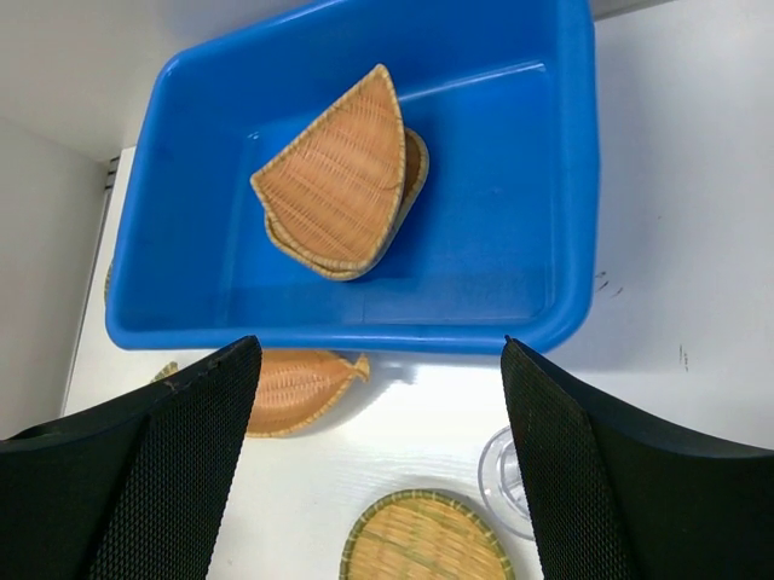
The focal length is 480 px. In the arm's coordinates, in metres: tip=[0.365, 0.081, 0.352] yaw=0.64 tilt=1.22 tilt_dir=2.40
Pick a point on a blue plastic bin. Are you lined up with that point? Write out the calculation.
Blue plastic bin: pixel (490, 256)
Where the gripper would land, going straight down: (558, 404)
Gap right in the picture ≈ -0.054 m
Gap up in the picture ≈ 0.150 m
Picture right, in the arm's axes = (cos(yaw), sin(yaw)) = (cos(0.64), sin(0.64)) = (0.802, 0.597)
Picture up, in the arm's axes = (-sin(yaw), cos(yaw)) = (-0.597, 0.802)
Move = gap right · picture right + gap up · picture up = -0.054 · (0.802, 0.597) + 0.150 · (-0.597, 0.802) = (-0.133, 0.088) m
New position = tip + move = (0.365, 0.081) + (-0.133, 0.088) = (0.232, 0.169) m
Length of the move = √((-0.133)² + 0.088²) = 0.159 m
Lined up (within 0.02 m)? 0.159 ≥ 0.02, so no
